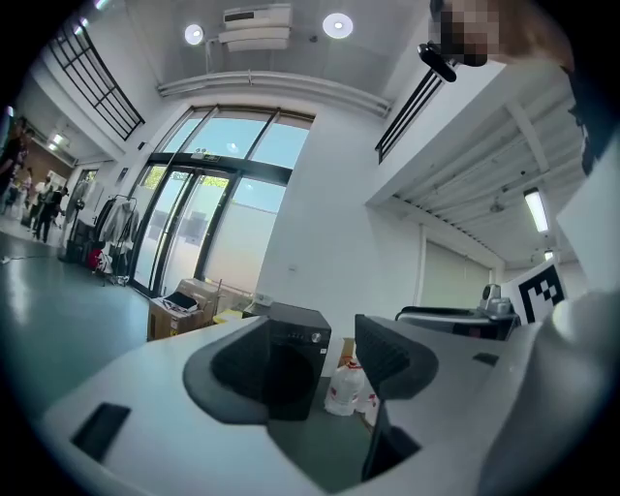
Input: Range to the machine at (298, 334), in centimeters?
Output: Roughly 81.1 cm.
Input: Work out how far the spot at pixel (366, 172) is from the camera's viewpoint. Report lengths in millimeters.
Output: Roughly 2134 mm.
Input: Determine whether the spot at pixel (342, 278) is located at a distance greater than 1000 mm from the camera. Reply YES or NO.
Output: YES.
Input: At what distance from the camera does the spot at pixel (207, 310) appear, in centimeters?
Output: Roughly 133.5 cm.
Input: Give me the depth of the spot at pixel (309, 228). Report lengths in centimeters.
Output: Roughly 184.2 cm.
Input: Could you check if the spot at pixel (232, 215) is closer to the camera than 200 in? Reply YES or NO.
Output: YES.
